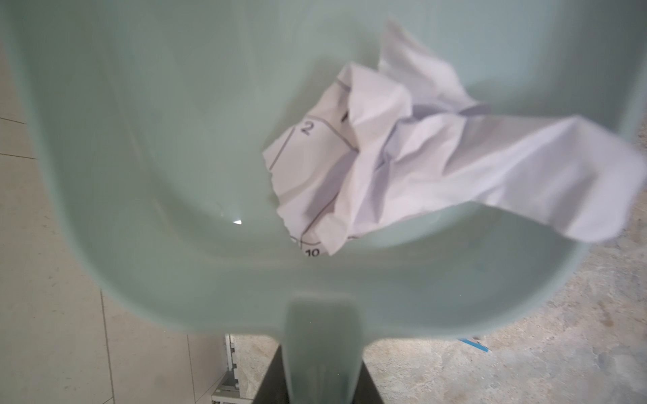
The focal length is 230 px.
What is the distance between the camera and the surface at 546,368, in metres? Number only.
0.297
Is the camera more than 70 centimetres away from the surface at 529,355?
no
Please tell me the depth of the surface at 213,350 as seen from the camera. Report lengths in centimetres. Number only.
44.6
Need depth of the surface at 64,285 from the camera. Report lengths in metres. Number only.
0.264
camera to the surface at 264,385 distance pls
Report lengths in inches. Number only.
2.8
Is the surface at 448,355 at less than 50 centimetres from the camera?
yes
